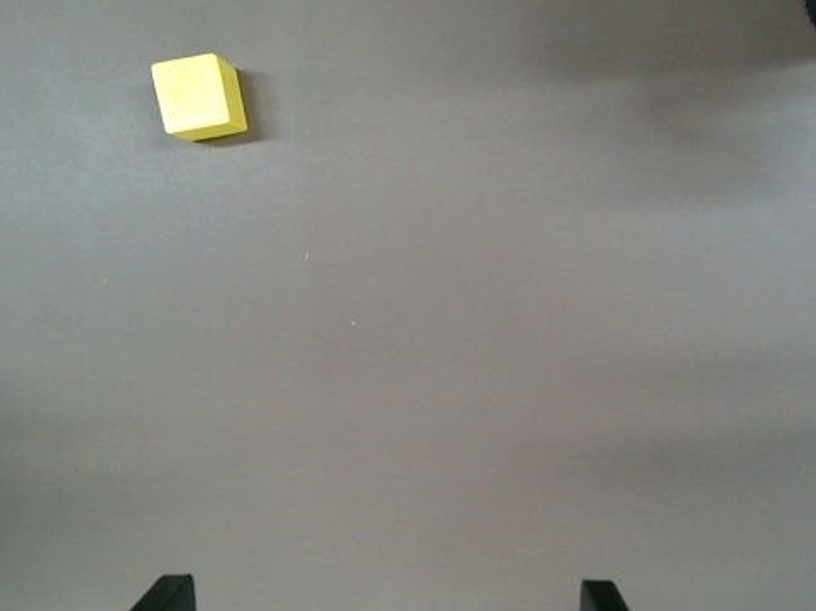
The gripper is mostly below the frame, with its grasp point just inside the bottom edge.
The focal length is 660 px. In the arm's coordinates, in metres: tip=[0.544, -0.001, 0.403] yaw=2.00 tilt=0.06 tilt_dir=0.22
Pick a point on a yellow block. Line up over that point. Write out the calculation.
Yellow block: at (198, 92)
Spot straight below the gripper: (426, 346)
Gap right in the picture ≈ -0.161 m
Gap up in the picture ≈ 0.197 m
Picture right, in the arm's axes = (cos(yaw), sin(yaw)) = (cos(2.00), sin(2.00)) = (-0.416, 0.909)
Picture up, in the arm's axes = (-sin(yaw), cos(yaw)) = (-0.909, -0.416)
Move = gap right × picture right + gap up × picture up = -0.161 × (-0.416, 0.909) + 0.197 × (-0.909, -0.416) = (-0.112, -0.228) m
Target = tip + move = (0.544, -0.001) + (-0.112, -0.228) = (0.432, -0.229) m
Distance to move = √((-0.112)² + (-0.228)²) = 0.254 m
Lined up before the move (within 0.02 m)? 0.254 ≥ 0.02, so no
